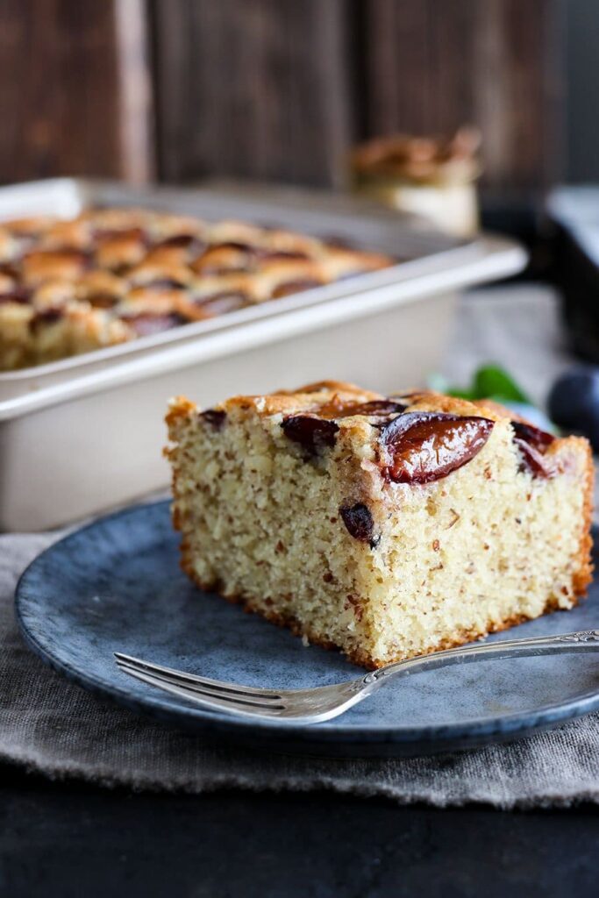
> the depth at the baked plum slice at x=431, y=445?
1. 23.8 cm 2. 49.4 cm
2
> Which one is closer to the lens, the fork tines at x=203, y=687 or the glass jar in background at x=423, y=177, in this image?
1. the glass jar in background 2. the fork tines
2
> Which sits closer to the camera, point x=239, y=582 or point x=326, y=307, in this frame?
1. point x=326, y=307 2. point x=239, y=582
2
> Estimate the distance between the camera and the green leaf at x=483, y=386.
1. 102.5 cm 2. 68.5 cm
2
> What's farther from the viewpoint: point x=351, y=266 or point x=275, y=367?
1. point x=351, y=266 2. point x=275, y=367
1
